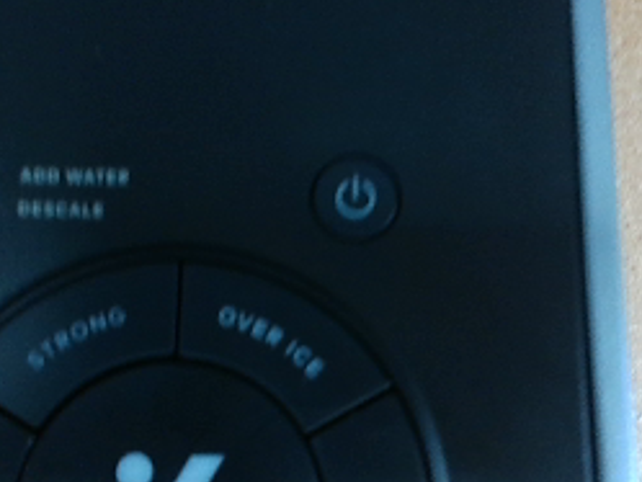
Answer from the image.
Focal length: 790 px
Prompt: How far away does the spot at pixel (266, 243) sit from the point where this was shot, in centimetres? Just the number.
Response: 10.7

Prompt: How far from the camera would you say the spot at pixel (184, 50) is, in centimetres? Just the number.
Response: 11.2

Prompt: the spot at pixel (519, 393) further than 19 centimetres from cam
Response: no

